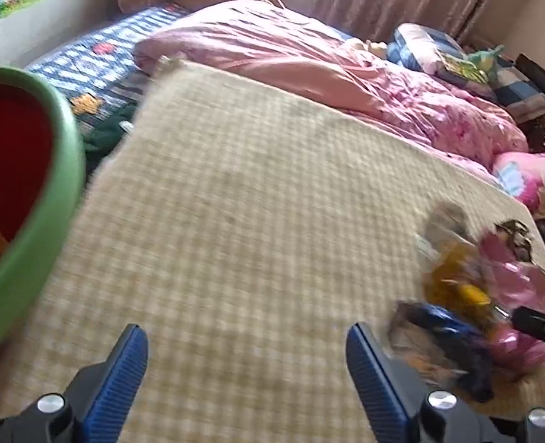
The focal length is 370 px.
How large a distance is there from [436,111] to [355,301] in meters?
1.232

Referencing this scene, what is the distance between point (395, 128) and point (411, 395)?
1.079 m

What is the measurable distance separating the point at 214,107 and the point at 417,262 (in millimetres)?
239

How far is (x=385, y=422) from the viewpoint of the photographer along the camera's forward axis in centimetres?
7.8

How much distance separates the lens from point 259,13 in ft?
3.955

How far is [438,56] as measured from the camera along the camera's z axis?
5.042 ft

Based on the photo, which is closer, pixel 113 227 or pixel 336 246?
pixel 113 227

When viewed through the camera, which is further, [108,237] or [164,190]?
[164,190]

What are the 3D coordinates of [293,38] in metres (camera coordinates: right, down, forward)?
(0.076, -0.602, 1.100)

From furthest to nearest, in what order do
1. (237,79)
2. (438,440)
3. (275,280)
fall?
(237,79)
(275,280)
(438,440)

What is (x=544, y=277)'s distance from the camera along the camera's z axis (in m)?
0.286

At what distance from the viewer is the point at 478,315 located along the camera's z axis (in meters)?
0.229

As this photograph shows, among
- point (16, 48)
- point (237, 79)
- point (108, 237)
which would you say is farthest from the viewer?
point (16, 48)

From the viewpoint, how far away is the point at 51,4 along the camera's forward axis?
1610 millimetres

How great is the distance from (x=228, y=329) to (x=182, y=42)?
0.934 metres

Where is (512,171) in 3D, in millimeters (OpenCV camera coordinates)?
(835, -181, 1063)

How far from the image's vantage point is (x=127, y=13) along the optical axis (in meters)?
1.507

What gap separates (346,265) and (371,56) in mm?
1373

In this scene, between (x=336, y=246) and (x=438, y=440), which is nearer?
(x=438, y=440)

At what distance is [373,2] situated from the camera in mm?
2344

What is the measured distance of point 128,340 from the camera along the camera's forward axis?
98mm

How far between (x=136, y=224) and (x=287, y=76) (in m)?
0.812

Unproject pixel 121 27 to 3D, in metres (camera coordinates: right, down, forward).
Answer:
(-0.566, -0.754, 1.178)
